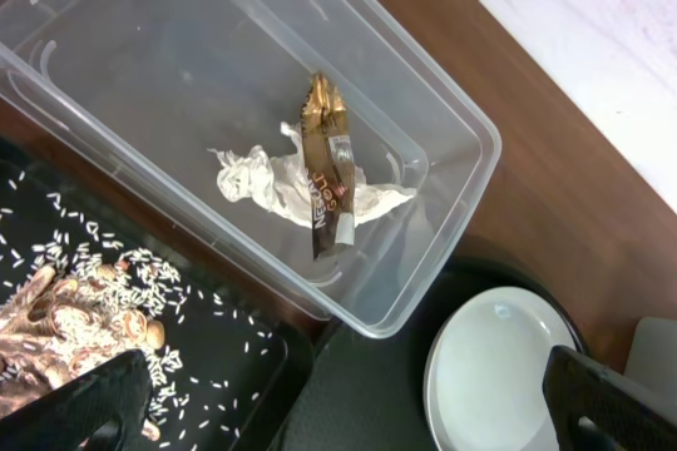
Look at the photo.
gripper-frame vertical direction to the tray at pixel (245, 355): down
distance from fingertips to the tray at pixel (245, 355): 9.4 inches
